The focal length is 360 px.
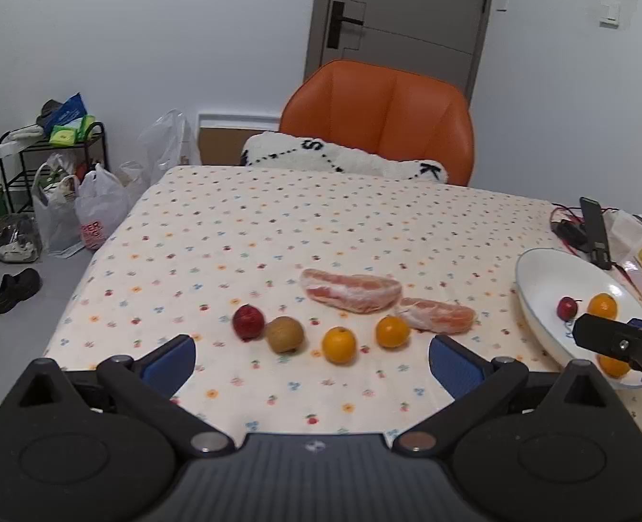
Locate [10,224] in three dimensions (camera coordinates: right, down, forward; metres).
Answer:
(-1.448, -0.162, 1.178)

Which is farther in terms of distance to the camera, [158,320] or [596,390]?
[158,320]

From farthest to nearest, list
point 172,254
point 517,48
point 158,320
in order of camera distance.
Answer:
point 517,48, point 172,254, point 158,320

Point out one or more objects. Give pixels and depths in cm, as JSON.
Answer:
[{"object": "orange chair", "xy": [377, 118], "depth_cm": 83.1}, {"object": "white cushion", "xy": [341, 159], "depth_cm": 76.9}, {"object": "rack", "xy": [28, 172], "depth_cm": 143.5}, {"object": "brown kiwi", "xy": [285, 334], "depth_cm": 23.6}, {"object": "red fruit", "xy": [248, 321], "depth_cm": 24.6}]

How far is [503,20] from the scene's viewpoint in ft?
4.080

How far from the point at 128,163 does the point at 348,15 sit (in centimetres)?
126.3

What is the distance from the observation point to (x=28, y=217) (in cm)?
127.6

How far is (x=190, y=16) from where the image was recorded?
1256mm

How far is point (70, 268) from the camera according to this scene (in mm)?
1271

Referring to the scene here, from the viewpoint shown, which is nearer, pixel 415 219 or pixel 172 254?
pixel 172 254

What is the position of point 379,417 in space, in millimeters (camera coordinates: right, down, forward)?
(38, 102, 214)

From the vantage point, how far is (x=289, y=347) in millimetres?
239

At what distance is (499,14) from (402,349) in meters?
1.809

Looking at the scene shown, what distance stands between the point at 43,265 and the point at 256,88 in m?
1.299

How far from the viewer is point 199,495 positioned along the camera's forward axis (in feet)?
0.146

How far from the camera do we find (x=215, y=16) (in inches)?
50.30

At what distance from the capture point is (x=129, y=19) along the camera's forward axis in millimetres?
1193

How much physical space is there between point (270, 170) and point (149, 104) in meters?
1.369
